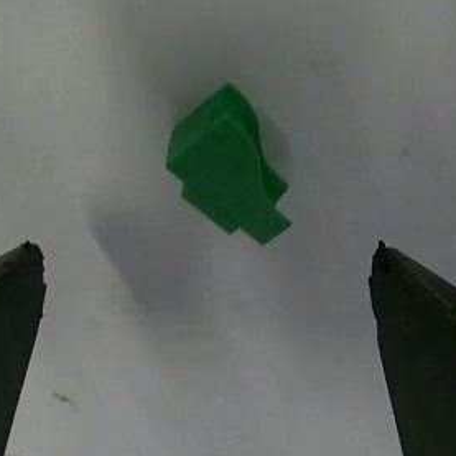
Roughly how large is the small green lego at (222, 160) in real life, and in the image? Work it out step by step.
Real size ~ 3.5 cm
Edge pixels: (194, 110), (268, 241)
Apparent size = sqrt((268 - 194)**2 + (241 - 110)**2) = 150 px
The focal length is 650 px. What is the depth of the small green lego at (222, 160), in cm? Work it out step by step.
Distance = focal length * real size / apparent size = 650 * 3.5 / 150 = 15.2 cm
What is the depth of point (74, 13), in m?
0.138
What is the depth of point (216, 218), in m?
0.150
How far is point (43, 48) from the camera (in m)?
0.143
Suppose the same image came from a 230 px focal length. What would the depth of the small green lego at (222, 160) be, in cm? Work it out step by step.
Distance = focal length * real size / apparent size = 230 * 3.5 / 150 = 5.4 cm
